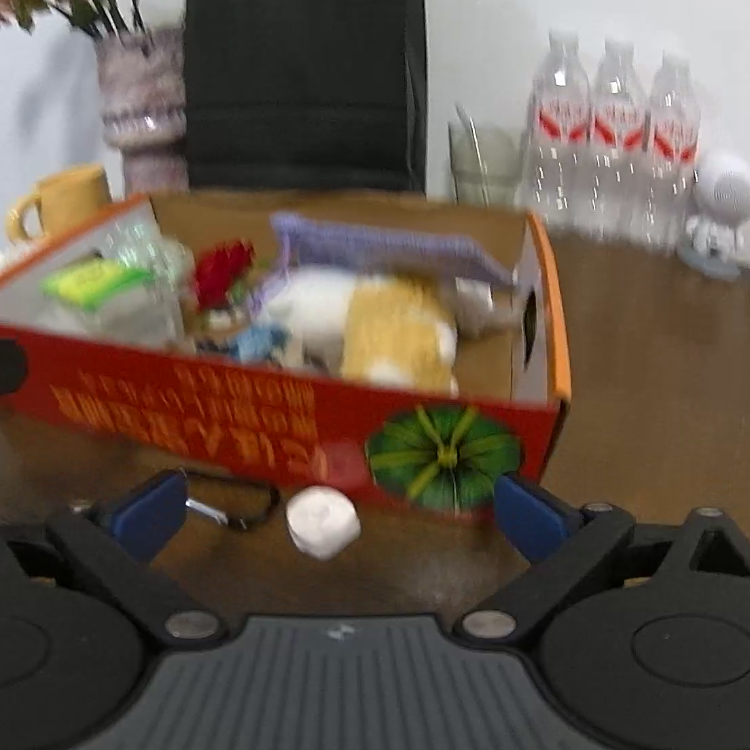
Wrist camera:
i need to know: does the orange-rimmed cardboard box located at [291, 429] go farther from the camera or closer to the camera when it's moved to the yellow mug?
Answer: Farther
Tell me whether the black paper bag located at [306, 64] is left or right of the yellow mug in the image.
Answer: Right
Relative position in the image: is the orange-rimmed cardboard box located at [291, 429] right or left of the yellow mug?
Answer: Right
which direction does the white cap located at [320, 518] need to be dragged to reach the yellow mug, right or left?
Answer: Left
